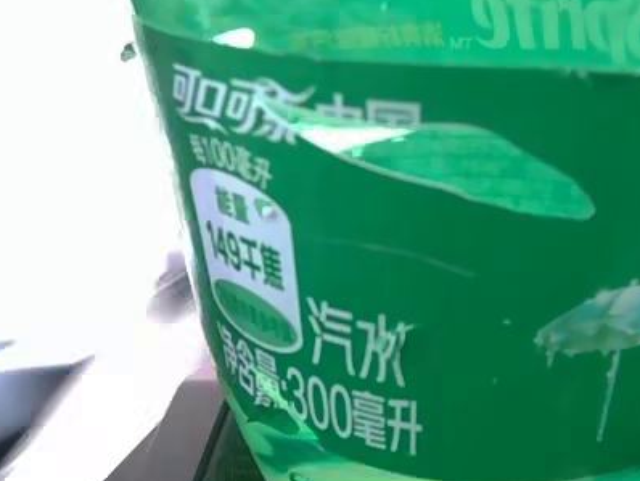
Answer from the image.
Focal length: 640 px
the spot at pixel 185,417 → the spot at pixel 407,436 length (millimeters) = 30
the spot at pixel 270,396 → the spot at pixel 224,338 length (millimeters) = 7
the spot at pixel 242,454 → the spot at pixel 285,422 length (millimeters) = 17
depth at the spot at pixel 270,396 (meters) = 0.059
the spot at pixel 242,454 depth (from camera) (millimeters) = 73
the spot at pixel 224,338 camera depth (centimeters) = 6.1
